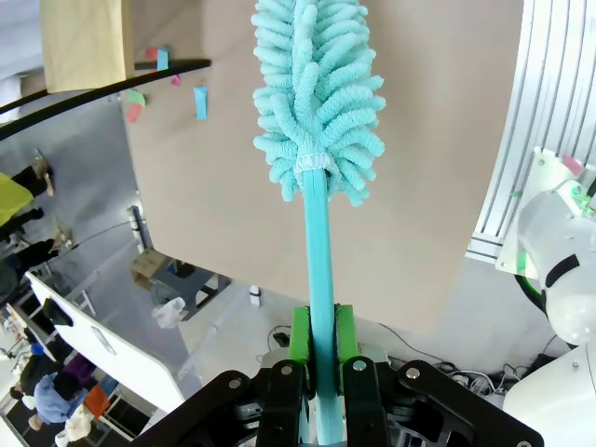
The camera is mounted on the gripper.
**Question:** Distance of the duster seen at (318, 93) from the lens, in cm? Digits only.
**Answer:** 13.3

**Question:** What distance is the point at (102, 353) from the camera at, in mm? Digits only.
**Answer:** 1431

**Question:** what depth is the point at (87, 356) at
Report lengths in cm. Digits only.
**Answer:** 164.7

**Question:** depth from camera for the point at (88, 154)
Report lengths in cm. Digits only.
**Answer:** 212.7

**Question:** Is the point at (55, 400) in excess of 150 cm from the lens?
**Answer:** yes

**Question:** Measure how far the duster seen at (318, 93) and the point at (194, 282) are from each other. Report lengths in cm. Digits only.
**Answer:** 177.0

